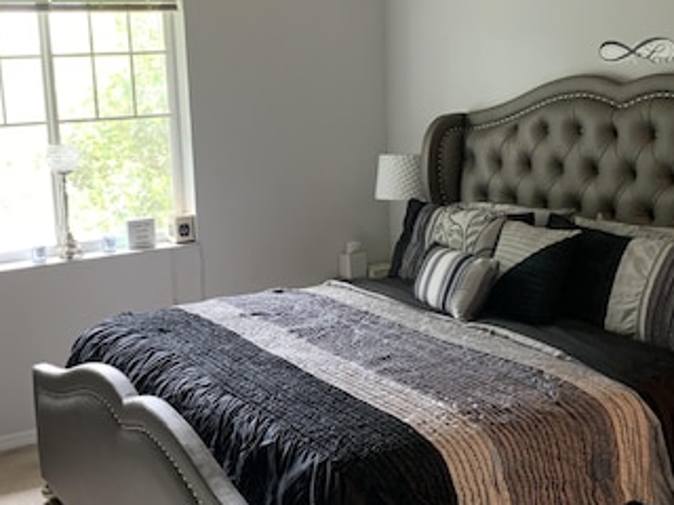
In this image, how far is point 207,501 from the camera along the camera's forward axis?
7.94 feet

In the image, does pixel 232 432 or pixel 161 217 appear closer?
pixel 232 432

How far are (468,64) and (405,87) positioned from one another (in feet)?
1.57

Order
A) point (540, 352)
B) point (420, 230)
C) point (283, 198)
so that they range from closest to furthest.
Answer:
point (540, 352) → point (420, 230) → point (283, 198)

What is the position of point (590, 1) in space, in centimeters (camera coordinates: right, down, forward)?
(98, -98, 390)

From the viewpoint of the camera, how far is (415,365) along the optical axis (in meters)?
2.97

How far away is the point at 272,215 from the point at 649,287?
2085 mm

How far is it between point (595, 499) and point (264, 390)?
0.93 metres

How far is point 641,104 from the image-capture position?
3.65m

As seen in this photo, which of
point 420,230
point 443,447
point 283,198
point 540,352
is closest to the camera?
point 443,447

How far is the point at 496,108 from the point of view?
434cm

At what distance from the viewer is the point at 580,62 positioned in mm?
3979

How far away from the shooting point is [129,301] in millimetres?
4413

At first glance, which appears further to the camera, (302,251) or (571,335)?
(302,251)

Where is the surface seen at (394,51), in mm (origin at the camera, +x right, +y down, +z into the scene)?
(285, -1009, 4952)

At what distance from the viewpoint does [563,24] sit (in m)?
4.03

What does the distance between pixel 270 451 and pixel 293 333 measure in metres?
0.87

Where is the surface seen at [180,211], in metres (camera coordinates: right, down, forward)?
(-0.75, -0.20, 4.60)

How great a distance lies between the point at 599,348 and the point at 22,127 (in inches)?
102

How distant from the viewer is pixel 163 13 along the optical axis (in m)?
4.40

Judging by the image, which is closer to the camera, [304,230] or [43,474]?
[43,474]

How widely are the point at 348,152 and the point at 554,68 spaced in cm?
122

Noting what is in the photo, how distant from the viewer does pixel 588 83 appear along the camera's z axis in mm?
3867
